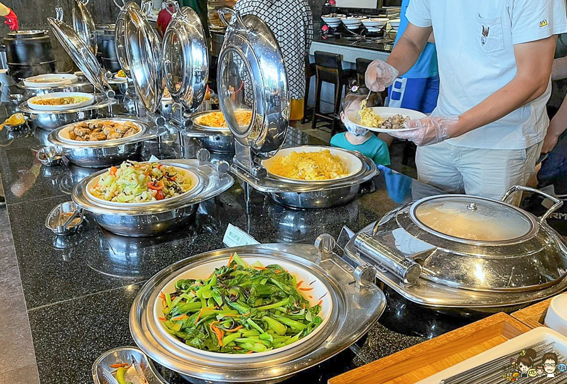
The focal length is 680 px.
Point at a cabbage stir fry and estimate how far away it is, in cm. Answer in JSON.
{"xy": [239, 309], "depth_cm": 131.7}
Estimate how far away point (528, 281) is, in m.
1.394
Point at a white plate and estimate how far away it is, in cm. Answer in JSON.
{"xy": [251, 260], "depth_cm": 150.8}
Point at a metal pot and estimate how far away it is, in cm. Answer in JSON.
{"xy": [160, 209], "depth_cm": 175.4}
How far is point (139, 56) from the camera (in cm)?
237.7
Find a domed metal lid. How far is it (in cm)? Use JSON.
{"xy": [253, 83], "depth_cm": 165.8}
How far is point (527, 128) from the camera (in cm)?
225.7
